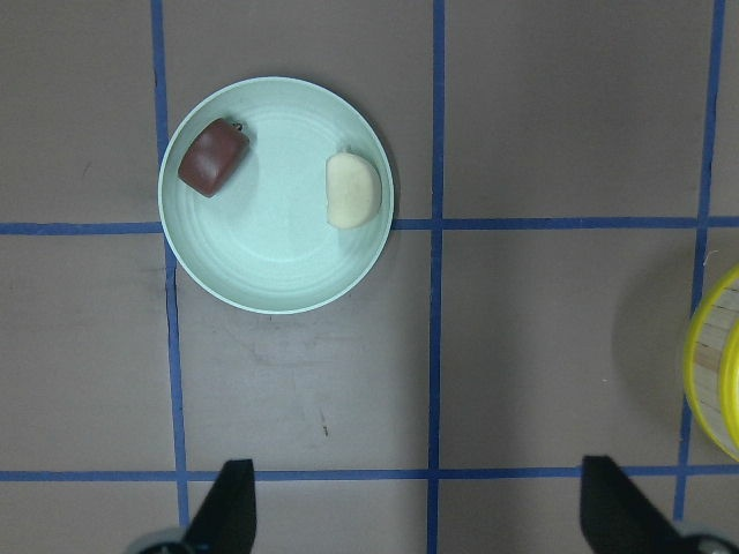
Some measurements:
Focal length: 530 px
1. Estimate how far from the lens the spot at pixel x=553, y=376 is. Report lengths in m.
0.503 m.
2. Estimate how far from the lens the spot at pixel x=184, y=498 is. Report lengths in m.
0.518 m.
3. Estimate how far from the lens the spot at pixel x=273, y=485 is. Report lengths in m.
0.516 m.
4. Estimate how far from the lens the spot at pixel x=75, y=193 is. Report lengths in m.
0.478 m.
